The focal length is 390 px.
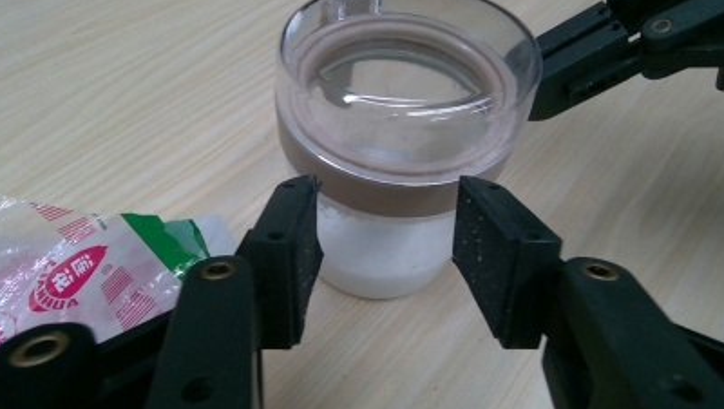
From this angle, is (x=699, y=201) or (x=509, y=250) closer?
(x=509, y=250)

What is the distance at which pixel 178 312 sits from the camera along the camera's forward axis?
0.064 m

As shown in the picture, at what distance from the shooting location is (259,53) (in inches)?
10.83

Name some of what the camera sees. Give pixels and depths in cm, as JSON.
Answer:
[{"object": "jug", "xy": [408, 107], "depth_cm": 10.0}]

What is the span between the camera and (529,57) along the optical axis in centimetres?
12.5

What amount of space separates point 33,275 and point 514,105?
0.178m

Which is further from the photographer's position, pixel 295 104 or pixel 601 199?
pixel 601 199

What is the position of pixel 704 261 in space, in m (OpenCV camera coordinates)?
(0.179, 0.030, 0.203)

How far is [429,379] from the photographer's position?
0.164 metres

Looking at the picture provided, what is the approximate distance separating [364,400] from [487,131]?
116 mm

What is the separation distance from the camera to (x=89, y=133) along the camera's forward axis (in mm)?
228

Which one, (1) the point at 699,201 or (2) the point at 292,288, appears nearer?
(2) the point at 292,288

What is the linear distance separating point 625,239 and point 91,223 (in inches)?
10.04

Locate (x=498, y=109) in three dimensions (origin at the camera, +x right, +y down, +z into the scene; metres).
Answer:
(0.043, -0.030, 0.123)

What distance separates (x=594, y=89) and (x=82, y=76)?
0.290 metres

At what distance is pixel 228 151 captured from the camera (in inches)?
8.87

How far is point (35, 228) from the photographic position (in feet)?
0.476

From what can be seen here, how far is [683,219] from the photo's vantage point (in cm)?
21.7
